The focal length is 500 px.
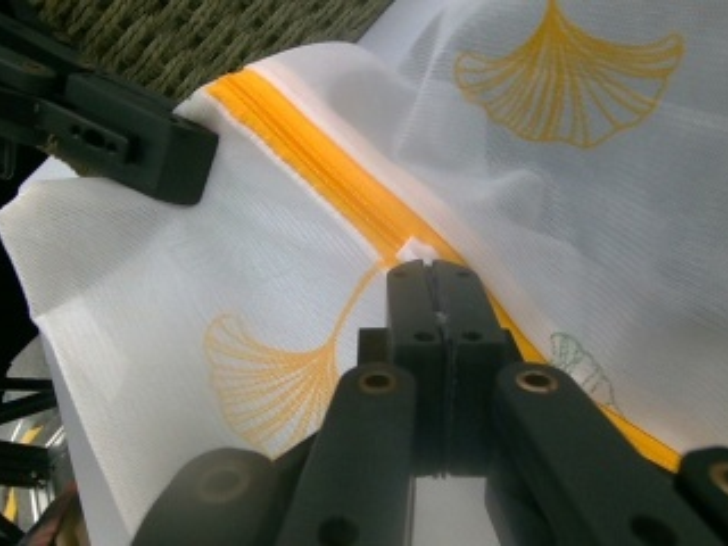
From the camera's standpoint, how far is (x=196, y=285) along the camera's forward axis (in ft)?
0.452

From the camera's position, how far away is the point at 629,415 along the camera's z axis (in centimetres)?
11.1

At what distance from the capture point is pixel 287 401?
0.408ft

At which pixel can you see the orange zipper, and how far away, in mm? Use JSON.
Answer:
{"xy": [326, 171], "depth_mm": 123}

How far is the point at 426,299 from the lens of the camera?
0.091 metres

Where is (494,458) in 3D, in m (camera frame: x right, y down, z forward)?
(0.020, 0.029, 0.075)

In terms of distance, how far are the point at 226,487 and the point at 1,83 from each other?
0.128 m

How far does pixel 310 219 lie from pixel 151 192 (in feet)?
0.143

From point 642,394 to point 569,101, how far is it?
0.076m

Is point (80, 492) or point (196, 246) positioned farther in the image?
point (80, 492)

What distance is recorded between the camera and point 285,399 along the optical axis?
0.125 meters

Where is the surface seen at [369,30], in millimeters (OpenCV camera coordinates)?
(3, -136, 277)

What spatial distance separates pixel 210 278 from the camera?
13.8 centimetres

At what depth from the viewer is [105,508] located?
215 mm

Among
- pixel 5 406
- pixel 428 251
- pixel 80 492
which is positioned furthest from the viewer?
pixel 5 406

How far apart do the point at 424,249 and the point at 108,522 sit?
190mm

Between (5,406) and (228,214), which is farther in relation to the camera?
(5,406)

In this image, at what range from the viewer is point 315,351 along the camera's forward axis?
12.4cm
